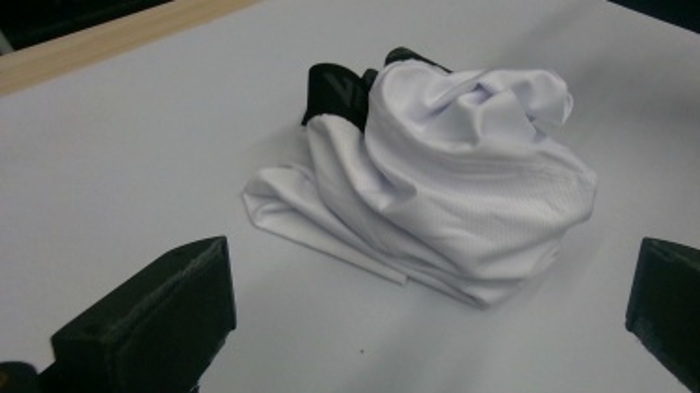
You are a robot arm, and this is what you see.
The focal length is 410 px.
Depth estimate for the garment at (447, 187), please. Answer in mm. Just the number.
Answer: 216
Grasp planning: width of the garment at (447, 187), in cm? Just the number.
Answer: 17.5
